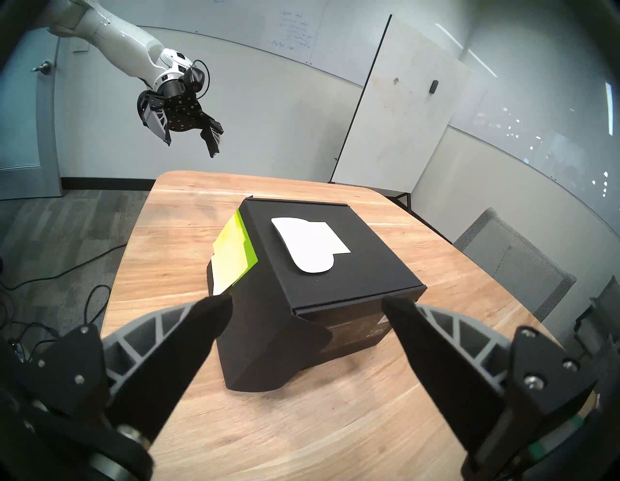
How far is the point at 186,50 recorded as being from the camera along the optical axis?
138.5cm

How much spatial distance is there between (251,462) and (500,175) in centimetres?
280.7

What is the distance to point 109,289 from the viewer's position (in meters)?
1.08

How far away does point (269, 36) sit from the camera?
153.1cm

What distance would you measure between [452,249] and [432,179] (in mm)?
2205

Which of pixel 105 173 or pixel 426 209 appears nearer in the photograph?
pixel 105 173

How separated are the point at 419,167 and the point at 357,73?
128.1cm

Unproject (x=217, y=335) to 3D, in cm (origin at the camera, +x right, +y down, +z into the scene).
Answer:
(-3.7, 4.2, 9.4)

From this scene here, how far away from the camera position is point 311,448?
0.803 ft

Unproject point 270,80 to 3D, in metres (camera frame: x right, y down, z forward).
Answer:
(-0.285, -1.197, 1.731)

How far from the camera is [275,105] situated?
1863mm

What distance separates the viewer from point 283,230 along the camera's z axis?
298 mm

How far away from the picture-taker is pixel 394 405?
316 mm

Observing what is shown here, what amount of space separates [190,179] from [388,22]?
1.93m

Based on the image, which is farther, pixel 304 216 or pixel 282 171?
pixel 282 171

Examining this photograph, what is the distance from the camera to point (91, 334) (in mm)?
55

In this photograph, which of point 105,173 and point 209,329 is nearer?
point 209,329
